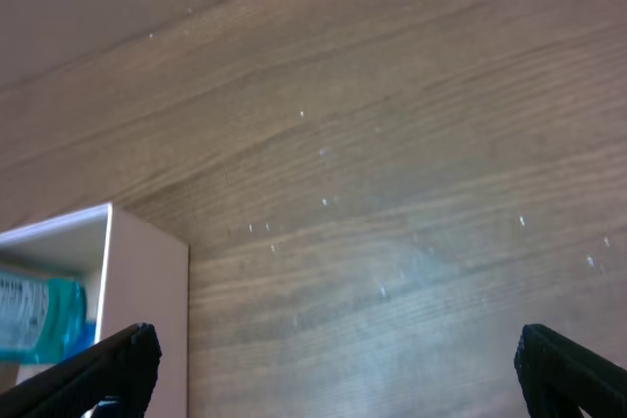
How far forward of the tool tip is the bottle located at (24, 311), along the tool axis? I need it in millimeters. 175 mm.
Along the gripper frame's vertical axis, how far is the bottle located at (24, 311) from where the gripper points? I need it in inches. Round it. 5 in down.
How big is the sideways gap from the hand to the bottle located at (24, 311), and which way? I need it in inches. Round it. 10 in left.
